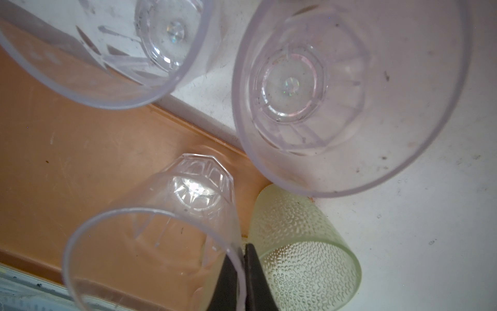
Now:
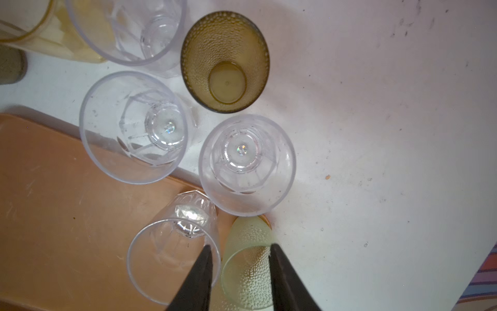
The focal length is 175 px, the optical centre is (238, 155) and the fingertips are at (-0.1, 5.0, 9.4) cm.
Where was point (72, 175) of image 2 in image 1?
[34, 100]
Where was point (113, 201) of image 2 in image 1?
[96, 144]
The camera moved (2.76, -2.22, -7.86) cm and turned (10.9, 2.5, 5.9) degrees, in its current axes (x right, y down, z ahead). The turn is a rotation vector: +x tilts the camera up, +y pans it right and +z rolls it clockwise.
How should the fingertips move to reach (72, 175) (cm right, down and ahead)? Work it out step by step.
Match in image 1: (34, 100)
Lens distortion: small
Without the rotation = (34, 100) rotated by (-10.9, -2.5, -5.9) degrees = (19, 155)
Shift in x = 19 − 72 = -53 px
Pixels from centre = 19 − 238 = -219 px
Depth = (focal length × move right − pixels from centre × move ahead) / shift = (175 × 2.76 − (-219) × (-7.86)) / (-53) = (483 − 1721.34) / (-53) = -1238.34 / (-53) = 23.4 cm
Right of the camera ≈ -22.3 cm
Down from the camera ≈ 2.5 cm
Offset = (right, down, depth) − fingertips = (-22.3, 2.5, 23.4) − (-0.1, 5.0, 9.4) = (-22.2, -2.5, 14.0) cm
Is that point where the fingertips would close? no
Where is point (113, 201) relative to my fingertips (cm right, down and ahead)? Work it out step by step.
Match in image 1: (96, 144)
Lens distortion: small
Without the rotation = (96, 144) rotated by (-10.9, -2.5, -5.9) degrees = (82, 194)
Shift in x = 82 − 113 = -31 px
Pixels from centre = 82 − 238 = -156 px
Depth = (focal length × move right − pixels from centre × move ahead) / shift = (175 × 2.76 − (-156) × (-7.86)) / (-31) = (483 − 1226.16) / (-31) = -743.16 / (-31) = 24.0 cm
Right of the camera ≈ -17.2 cm
Down from the camera ≈ 5.9 cm
Offset = (right, down, depth) − fingertips = (-17.2, 5.9, 24.0) − (-0.1, 5.0, 9.4) = (-17.1, 0.9, 14.6) cm
Is that point where the fingertips would close? no
